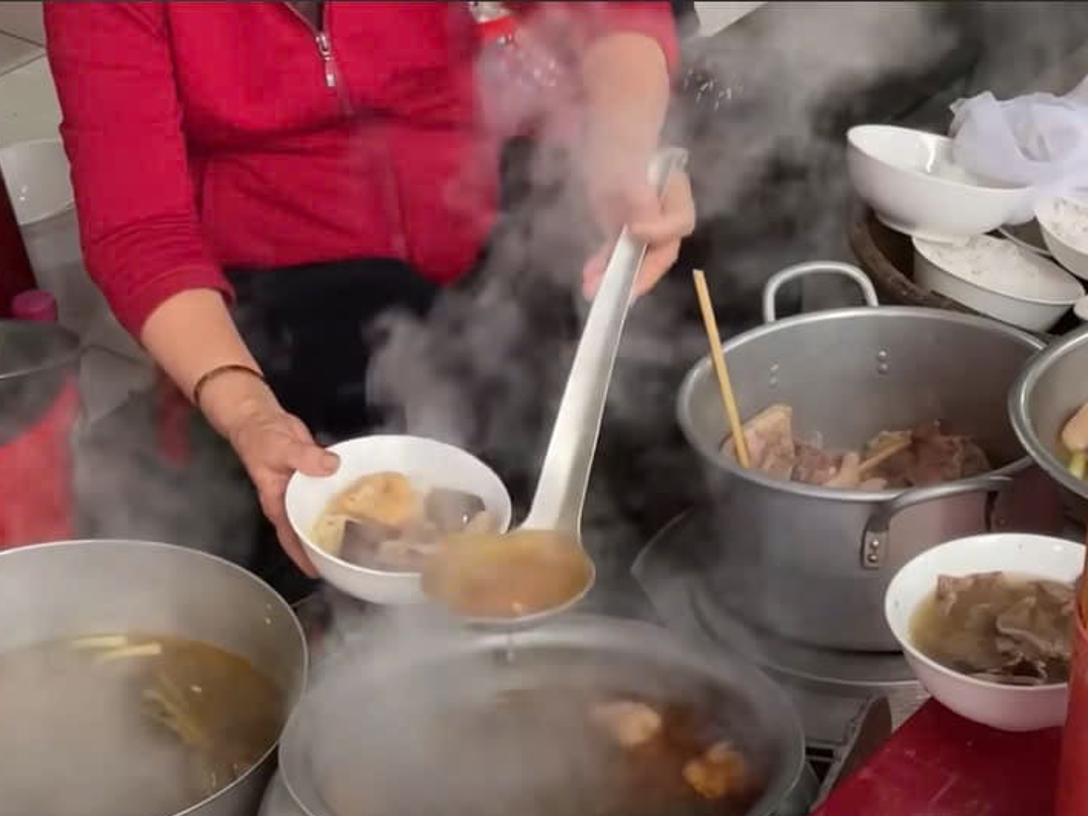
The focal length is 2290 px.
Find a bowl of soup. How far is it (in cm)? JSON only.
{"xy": [393, 511], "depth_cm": 178.8}
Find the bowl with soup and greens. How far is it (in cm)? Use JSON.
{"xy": [991, 625], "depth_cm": 158.8}
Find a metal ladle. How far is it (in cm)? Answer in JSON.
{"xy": [560, 471], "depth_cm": 177.3}
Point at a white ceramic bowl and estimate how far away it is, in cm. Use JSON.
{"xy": [422, 476], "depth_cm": 183.5}
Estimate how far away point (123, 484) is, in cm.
224.8
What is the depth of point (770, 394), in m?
2.014
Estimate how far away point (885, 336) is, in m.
2.006
